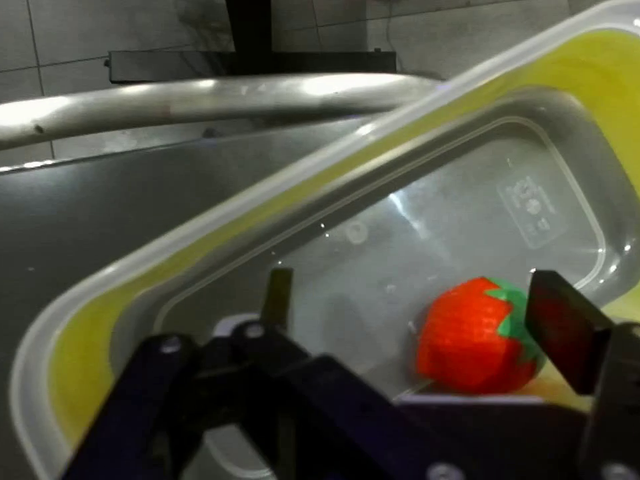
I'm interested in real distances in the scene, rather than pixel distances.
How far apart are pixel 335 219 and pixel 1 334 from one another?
0.141 meters

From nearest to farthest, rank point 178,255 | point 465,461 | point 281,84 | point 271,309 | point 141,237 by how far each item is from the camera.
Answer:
1. point 465,461
2. point 271,309
3. point 178,255
4. point 141,237
5. point 281,84

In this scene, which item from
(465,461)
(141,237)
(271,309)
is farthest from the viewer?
(141,237)

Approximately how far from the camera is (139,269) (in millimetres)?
149

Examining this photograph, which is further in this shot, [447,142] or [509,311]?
[447,142]

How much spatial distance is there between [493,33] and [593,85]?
1.004m

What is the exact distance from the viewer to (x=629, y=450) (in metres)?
0.073

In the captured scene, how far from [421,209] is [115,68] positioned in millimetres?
896

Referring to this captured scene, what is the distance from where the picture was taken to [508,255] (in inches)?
8.40

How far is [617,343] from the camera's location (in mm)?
113

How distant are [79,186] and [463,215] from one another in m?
0.161

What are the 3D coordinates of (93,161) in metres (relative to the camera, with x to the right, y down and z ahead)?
(-0.092, -0.032, 0.200)

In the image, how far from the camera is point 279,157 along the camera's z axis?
20.8 centimetres

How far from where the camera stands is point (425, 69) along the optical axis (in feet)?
3.478

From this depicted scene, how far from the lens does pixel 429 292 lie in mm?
210

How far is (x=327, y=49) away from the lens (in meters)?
1.040

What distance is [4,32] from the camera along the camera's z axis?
1.000 metres

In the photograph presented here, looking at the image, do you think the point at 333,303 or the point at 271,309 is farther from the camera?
the point at 333,303

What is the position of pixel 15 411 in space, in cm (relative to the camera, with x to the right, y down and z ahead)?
(-8.2, 4.6, 13.2)

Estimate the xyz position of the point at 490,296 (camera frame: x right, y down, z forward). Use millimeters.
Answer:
(59, 19, 169)

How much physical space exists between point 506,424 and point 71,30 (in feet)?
3.804

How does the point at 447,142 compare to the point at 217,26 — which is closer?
the point at 447,142

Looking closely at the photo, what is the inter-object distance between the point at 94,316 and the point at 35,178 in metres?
0.074
